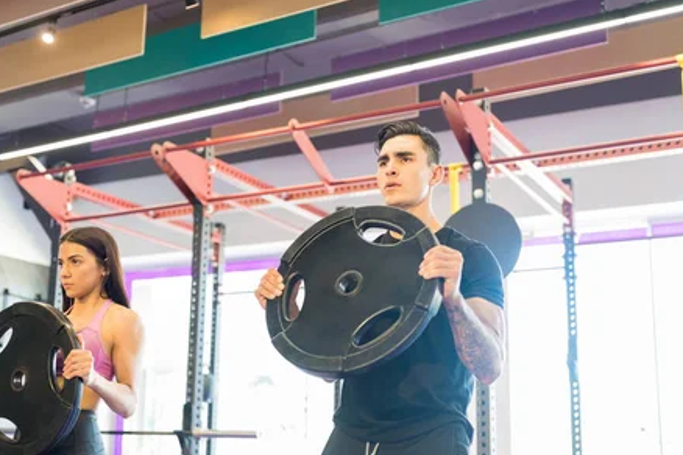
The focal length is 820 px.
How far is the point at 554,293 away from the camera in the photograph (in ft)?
23.0

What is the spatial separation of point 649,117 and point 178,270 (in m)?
5.01

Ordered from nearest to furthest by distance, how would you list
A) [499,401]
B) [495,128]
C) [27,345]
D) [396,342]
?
[396,342], [27,345], [495,128], [499,401]

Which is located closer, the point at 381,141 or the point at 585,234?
the point at 381,141

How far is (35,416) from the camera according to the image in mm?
2354

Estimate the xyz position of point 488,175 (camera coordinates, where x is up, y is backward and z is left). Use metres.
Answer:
(0.24, -3.84, -0.69)

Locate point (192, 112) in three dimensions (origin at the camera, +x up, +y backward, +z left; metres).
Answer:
(0.69, -4.91, 0.89)

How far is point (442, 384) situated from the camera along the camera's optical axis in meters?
1.70

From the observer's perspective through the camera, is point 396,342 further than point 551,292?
No

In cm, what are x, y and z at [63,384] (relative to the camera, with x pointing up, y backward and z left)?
(-46, -237, 82)

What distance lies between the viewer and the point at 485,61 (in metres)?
5.67

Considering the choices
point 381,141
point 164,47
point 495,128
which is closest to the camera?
point 381,141

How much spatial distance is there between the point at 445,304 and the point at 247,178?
11.6 feet

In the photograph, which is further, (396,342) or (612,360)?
(612,360)

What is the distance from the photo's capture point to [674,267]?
6642mm

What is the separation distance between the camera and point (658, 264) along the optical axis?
21.9 ft

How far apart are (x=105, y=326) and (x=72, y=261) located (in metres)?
0.25

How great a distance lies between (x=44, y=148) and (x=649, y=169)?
4.28 meters

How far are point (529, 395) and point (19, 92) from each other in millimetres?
5186

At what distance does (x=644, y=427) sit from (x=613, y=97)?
262cm

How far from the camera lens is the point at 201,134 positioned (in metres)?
7.77

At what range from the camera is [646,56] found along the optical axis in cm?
535

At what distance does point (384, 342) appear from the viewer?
161 centimetres
